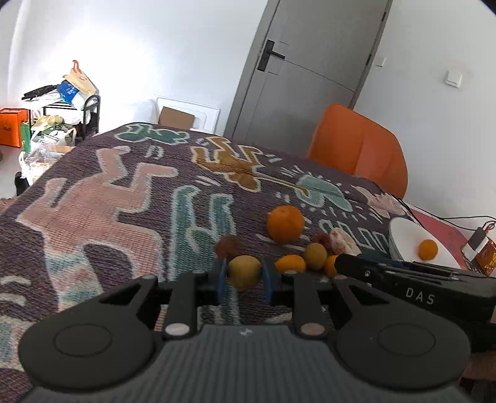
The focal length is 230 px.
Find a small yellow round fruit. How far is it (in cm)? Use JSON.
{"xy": [316, 254], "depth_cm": 22.2}
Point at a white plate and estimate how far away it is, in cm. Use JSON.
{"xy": [407, 234], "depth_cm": 32.2}
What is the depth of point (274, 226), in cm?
23.6
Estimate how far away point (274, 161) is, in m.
0.44
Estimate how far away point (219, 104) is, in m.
1.50
